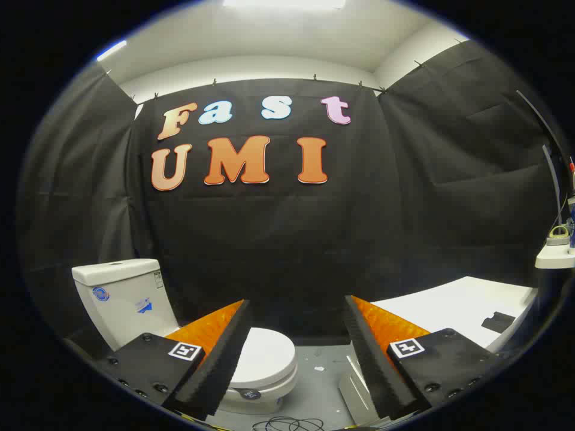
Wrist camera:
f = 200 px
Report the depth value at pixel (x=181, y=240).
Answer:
114.6 cm.
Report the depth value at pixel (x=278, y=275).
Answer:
113.0 cm.
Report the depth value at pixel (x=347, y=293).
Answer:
112.0 cm.
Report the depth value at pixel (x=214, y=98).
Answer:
121.3 cm.
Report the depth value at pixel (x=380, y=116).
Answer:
119.0 cm.
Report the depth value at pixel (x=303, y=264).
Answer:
113.6 cm.
